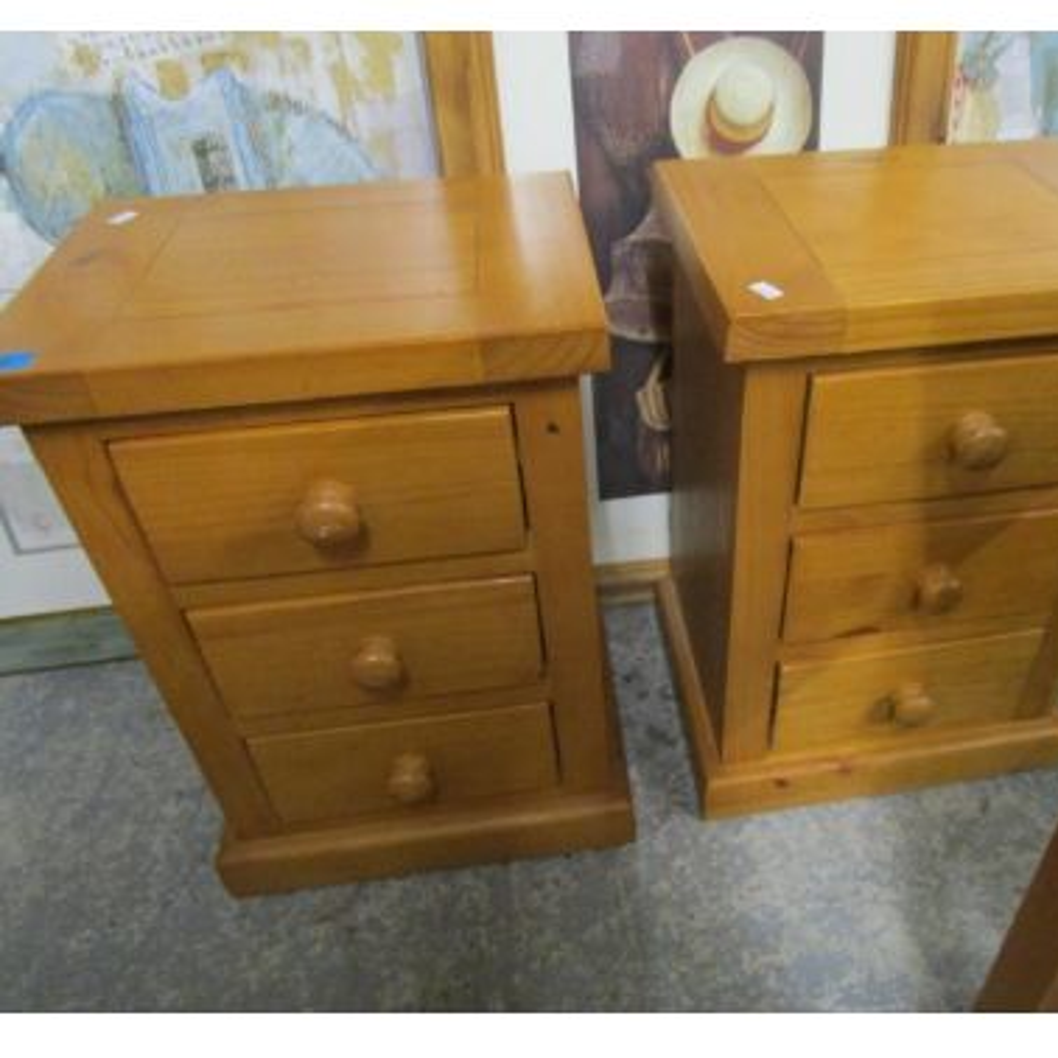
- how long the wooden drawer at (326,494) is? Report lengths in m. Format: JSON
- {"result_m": 0.293}
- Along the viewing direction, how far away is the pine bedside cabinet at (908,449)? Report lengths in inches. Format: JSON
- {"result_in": 39.4}
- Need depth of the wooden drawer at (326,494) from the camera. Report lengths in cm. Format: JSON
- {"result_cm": 91.7}
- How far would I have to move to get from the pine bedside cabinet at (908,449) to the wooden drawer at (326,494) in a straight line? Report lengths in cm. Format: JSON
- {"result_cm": 46.4}
